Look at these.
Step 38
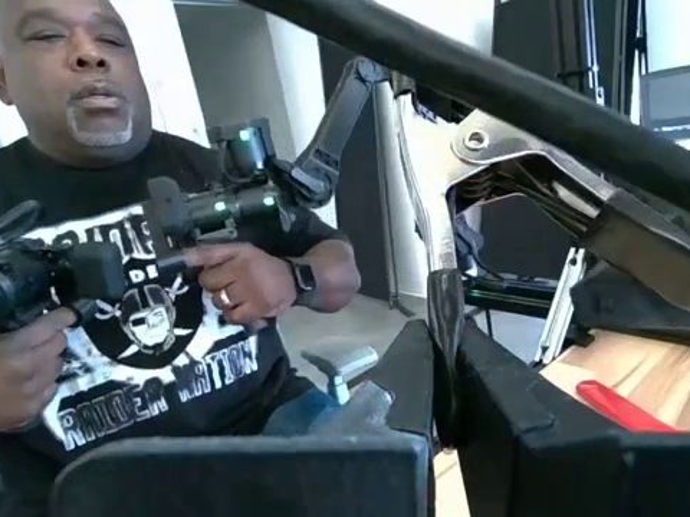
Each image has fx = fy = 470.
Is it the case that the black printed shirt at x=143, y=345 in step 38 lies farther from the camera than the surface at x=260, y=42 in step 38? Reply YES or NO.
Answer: NO.
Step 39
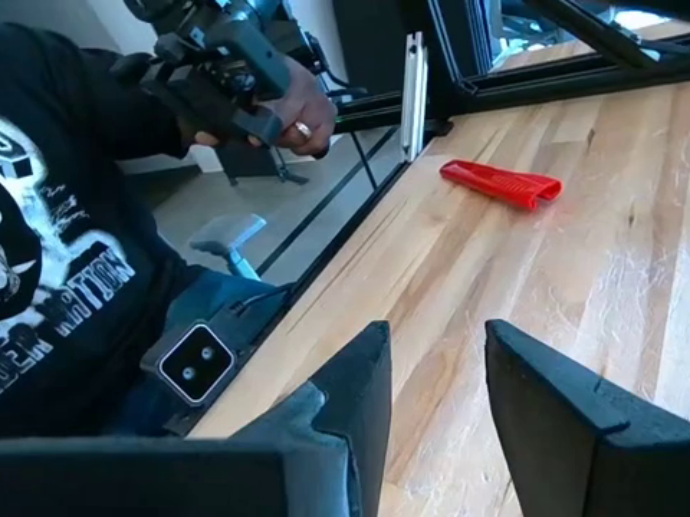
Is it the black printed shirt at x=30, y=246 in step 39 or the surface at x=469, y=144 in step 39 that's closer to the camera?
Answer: The surface at x=469, y=144 in step 39.
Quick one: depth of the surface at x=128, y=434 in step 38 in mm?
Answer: 680 mm.
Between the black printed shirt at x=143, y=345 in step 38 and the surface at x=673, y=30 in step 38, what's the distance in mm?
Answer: 2338 mm.
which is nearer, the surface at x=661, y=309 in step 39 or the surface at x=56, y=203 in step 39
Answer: The surface at x=661, y=309 in step 39.
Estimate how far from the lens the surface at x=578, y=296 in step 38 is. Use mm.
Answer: 127 mm.
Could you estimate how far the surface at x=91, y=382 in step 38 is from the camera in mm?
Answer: 665 mm.
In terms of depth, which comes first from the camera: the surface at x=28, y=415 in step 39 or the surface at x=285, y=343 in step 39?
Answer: The surface at x=285, y=343 in step 39.
